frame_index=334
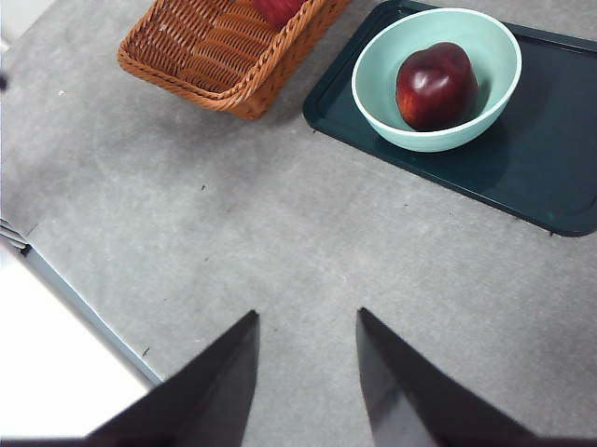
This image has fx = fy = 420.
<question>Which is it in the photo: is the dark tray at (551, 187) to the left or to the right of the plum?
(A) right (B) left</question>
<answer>(A) right</answer>
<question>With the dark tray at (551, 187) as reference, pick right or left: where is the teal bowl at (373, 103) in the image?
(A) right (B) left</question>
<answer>(B) left</answer>
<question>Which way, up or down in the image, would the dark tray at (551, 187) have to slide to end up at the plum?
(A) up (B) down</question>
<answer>(A) up</answer>
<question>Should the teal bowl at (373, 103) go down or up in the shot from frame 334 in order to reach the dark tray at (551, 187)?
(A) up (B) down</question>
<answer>(B) down</answer>
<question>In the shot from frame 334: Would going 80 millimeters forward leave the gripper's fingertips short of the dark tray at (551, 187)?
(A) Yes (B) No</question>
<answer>(A) Yes</answer>
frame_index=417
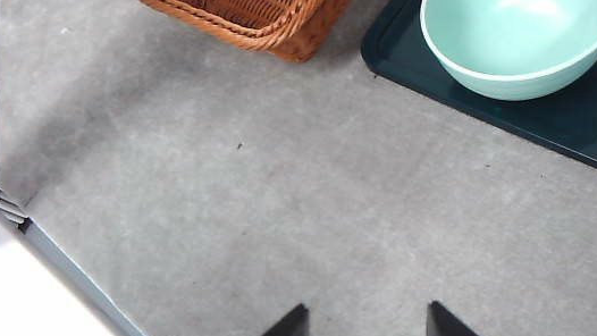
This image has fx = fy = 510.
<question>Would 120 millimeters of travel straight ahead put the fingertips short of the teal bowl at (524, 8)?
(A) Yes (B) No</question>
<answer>(A) Yes</answer>
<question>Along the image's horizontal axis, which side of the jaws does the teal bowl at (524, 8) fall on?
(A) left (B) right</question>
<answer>(B) right</answer>
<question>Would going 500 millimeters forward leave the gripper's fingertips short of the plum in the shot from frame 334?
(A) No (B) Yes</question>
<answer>(A) No</answer>
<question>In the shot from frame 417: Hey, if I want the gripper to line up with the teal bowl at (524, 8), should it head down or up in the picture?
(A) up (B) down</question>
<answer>(A) up</answer>
